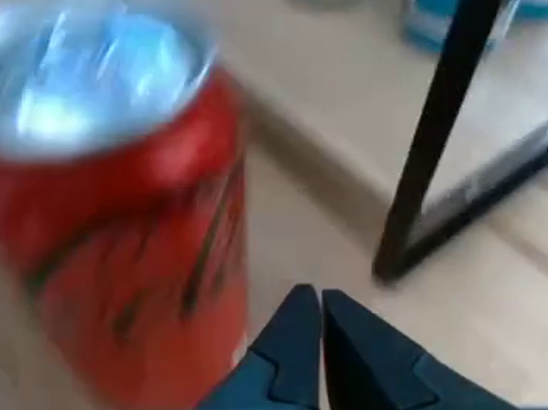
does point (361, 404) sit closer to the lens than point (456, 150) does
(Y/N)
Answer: Y
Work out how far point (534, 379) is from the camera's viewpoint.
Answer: 7.3 in
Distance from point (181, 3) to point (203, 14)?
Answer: 0.7 in
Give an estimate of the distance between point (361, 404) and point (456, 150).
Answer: 6.0 in
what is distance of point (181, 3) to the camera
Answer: 10.8 in
